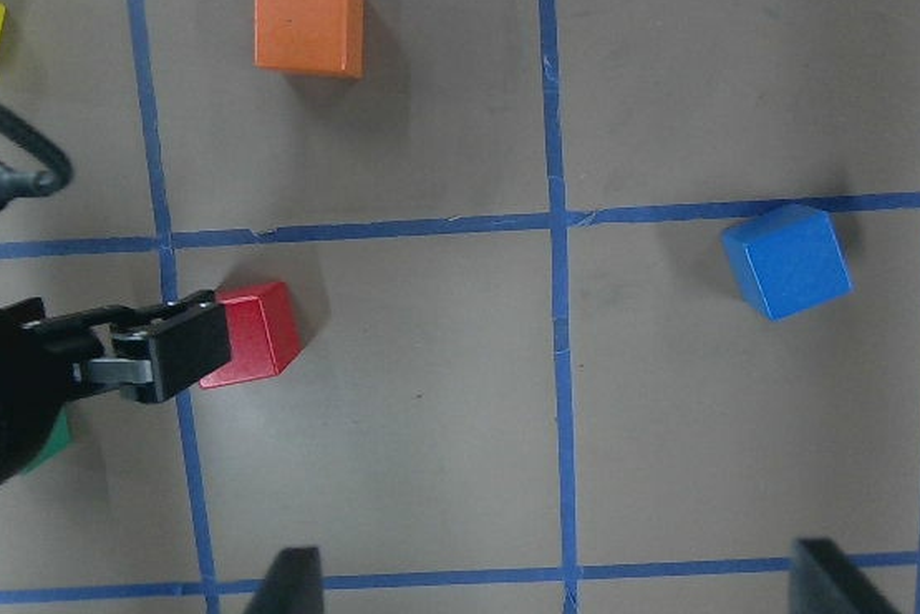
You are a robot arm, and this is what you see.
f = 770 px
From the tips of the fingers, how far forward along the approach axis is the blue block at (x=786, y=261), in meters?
0.27
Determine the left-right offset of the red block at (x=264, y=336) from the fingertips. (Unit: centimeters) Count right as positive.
-14
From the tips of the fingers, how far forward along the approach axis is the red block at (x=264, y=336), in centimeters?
28
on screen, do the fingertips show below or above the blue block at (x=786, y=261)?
below
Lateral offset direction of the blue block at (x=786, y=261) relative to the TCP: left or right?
right
